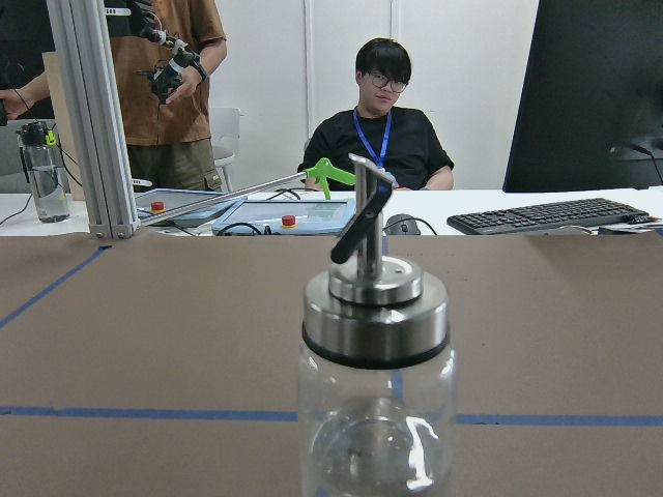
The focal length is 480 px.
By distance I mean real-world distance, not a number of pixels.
straight-line distance the spot at (279, 215) to the spot at (285, 436) = 78.3 centimeters.
the spot at (355, 273) depth estimate = 16.6 centimeters.
3D dist the spot at (458, 288) to the spot at (155, 479) = 36.8 centimeters.
the spot at (285, 436) range from camera = 33.0 centimeters.
distance camera to the spot at (569, 91) = 73.3 centimeters.
the spot at (279, 215) observed depth = 108.2 centimeters.
the spot at (458, 288) z-depth = 54.6 centimeters.
